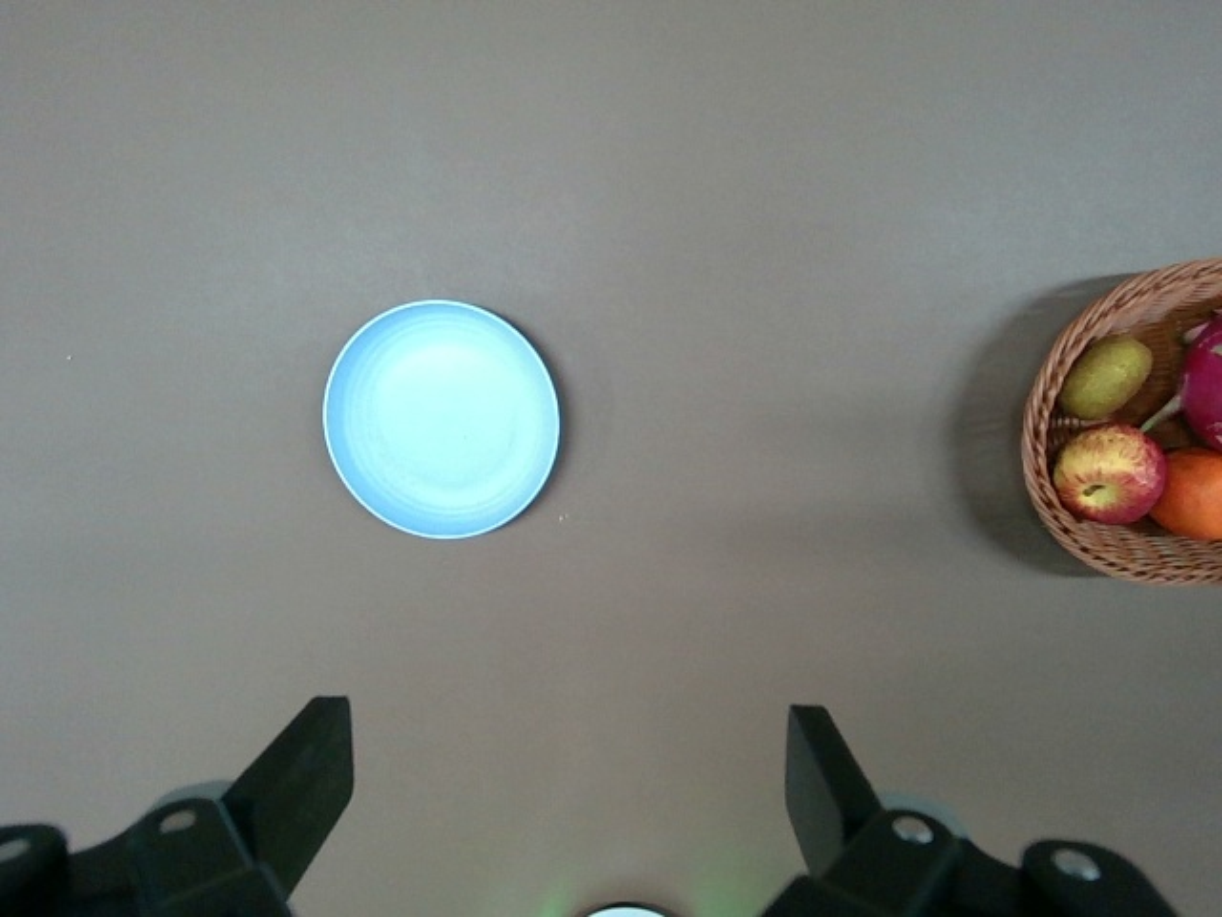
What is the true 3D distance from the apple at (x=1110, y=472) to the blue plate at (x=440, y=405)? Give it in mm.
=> Approx. 525 mm.
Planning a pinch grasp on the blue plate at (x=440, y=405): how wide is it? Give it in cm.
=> Approx. 19.7 cm.
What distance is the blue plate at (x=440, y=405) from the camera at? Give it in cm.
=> Approx. 63.3 cm.
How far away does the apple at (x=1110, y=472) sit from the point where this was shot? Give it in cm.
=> Approx. 53.9 cm.
